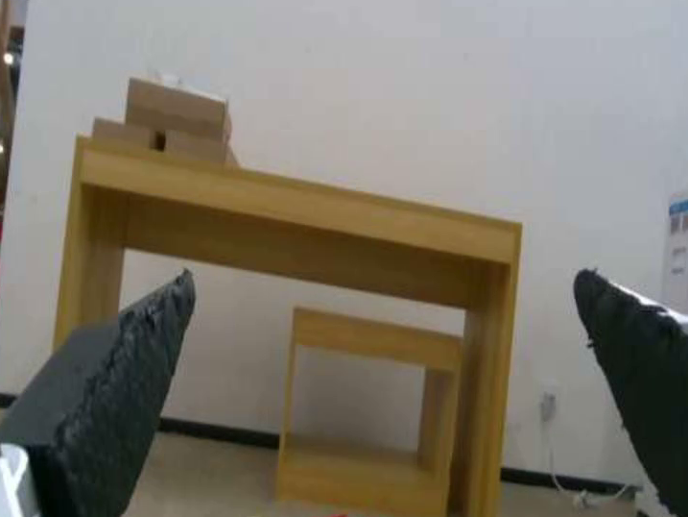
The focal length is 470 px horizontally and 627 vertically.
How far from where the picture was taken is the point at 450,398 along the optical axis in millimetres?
1582

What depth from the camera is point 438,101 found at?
2.107 m

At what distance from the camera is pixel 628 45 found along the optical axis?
220.8 cm

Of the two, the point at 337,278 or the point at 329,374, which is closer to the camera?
the point at 337,278

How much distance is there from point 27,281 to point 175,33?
98.6 centimetres

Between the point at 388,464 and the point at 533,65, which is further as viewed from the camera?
the point at 533,65

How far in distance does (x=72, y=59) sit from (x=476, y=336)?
1.840 meters

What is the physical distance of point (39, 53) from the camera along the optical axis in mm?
1956

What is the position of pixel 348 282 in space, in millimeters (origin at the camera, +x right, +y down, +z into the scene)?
(19, 69, 1757)

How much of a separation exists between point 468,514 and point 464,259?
2.275 ft

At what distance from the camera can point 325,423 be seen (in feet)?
6.517

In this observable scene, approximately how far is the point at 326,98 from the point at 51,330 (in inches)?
53.71

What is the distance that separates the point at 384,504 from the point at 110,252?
3.692 feet

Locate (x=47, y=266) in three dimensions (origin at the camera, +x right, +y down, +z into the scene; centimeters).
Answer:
(-122.5, 2.7, 192.0)

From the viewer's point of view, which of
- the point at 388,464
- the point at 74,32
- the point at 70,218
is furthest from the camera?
the point at 74,32

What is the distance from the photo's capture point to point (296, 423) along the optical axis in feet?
6.483

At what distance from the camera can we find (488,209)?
2.109 m

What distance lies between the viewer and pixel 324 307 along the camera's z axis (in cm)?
203.3

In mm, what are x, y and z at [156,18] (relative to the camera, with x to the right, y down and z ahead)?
(-792, -759, 2007)

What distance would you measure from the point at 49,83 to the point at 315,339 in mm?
1413

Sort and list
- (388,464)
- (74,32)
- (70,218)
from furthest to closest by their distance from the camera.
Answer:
(74,32), (388,464), (70,218)

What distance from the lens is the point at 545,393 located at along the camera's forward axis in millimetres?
2101
